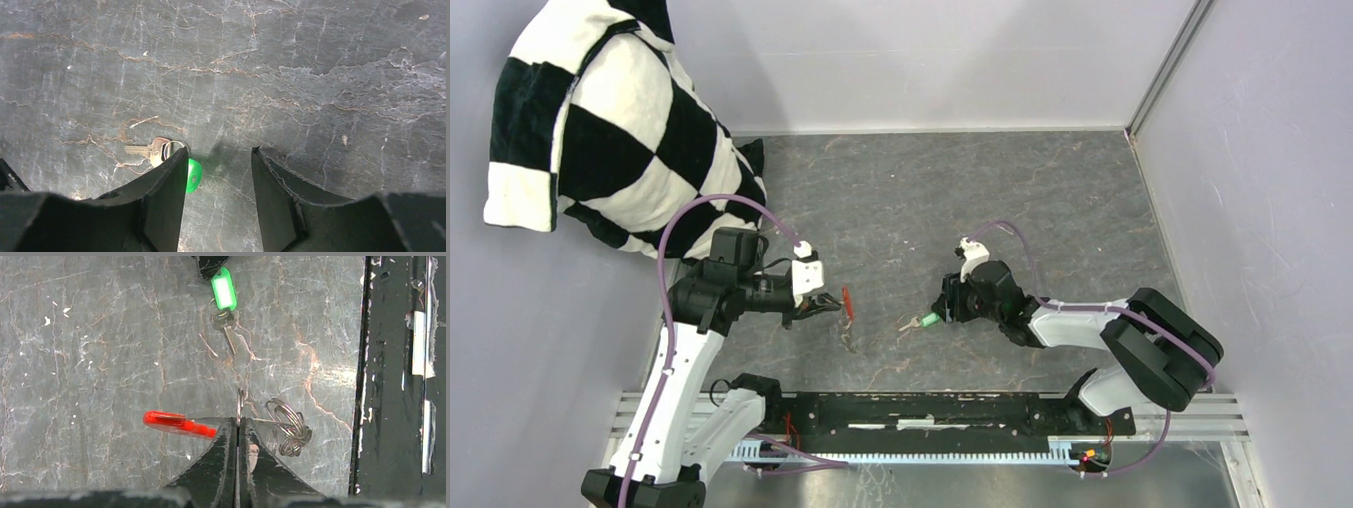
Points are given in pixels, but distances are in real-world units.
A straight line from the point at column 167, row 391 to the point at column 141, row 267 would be 152 millimetres long.
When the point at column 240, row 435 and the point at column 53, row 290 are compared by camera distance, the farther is the point at column 53, row 290.
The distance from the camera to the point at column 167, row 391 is 379 millimetres.
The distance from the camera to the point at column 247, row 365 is 374 millimetres.
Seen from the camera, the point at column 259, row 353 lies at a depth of 375 millimetres.
